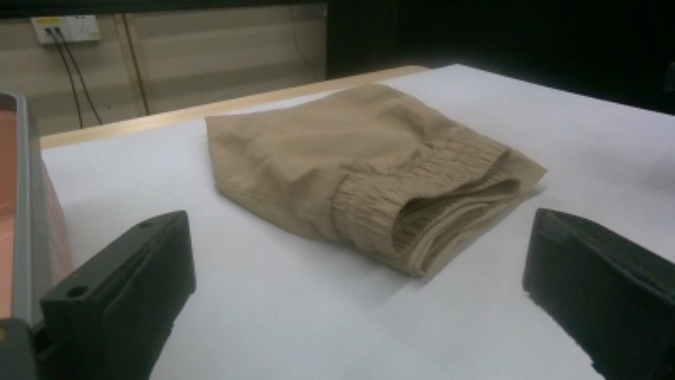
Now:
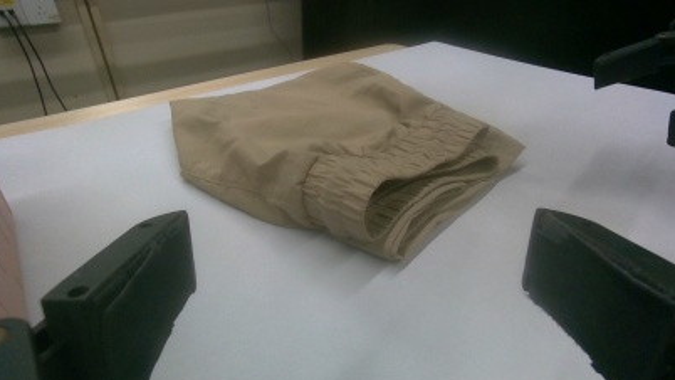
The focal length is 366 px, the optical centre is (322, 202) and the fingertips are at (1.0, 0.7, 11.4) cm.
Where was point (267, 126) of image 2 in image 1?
[297, 144]
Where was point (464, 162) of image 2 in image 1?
[486, 183]
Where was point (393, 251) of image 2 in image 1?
[417, 266]
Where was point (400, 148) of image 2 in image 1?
[424, 169]
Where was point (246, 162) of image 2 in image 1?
[279, 178]
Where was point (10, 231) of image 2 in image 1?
[64, 232]
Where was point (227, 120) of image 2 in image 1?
[259, 136]
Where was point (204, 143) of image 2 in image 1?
[237, 158]
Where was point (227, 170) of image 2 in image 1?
[259, 184]
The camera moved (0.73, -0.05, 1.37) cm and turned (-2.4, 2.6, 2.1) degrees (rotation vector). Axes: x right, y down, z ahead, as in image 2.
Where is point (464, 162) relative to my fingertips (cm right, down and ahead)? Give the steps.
Same point in image 1: (486, 183)
Lens distortion: small
Corrected for the turn = (486, 183) rotated by (2.4, -2.6, -2.1) degrees = (466, 162)
Parallax in x = 466 - 464 = 2 px, too small to triangulate
Estimated depth: about 27.0 cm
Right of the camera = (x - centre x) * depth / focal length = (464 - 322) * 27.0 / 366 = 10.5 cm
Down from the camera = (y - centre y) * depth / focal length = (162 - 202) * 27.0 / 366 = -3.0 cm
Offset = (right, down, depth) - fingertips = (10.5, -3.0, 27.0) - (1.0, 0.7, 11.4) = (9.5, -3.7, 15.6) cm
Is that point where the fingertips would close? no
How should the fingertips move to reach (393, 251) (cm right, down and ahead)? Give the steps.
Same point in image 1: (417, 266)
Lens distortion: small
Corrected for the turn = (417, 266) rotated by (2.4, -2.6, -2.1) degrees = (401, 247)
Parallax in x = 401 - 393 = 8 px, too small to triangulate
Estimated depth: about 21.0 cm
Right of the camera = (x - centre x) * depth / focal length = (393 - 322) * 21.0 / 366 = 4.1 cm
Down from the camera = (y - centre y) * depth / focal length = (251 - 202) * 21.0 / 366 = 2.8 cm
Offset = (right, down, depth) - fingertips = (4.1, 2.8, 21.0) - (1.0, 0.7, 11.4) = (3.1, 2.1, 9.6) cm
Is that point where the fingertips would close? no
